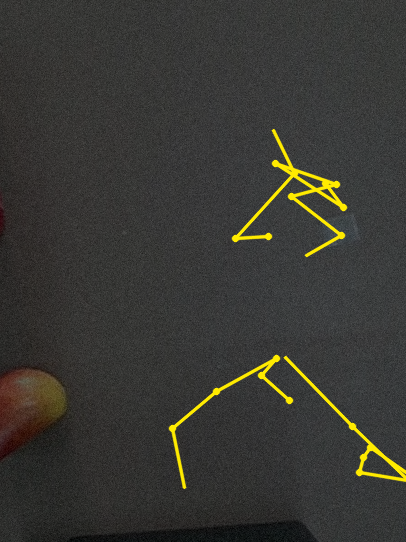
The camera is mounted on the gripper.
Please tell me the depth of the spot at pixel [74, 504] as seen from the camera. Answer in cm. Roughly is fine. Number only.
64
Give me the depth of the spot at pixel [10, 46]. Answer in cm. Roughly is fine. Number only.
66
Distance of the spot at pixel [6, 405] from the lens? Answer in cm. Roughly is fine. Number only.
59
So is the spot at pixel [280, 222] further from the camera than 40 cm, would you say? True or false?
True.
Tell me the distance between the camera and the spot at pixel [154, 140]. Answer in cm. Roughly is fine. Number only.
65
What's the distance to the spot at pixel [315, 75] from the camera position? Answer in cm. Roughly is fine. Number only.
65
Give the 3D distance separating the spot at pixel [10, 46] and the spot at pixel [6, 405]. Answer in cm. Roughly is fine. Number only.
33
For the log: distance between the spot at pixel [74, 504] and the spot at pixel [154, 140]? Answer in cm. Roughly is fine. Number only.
34
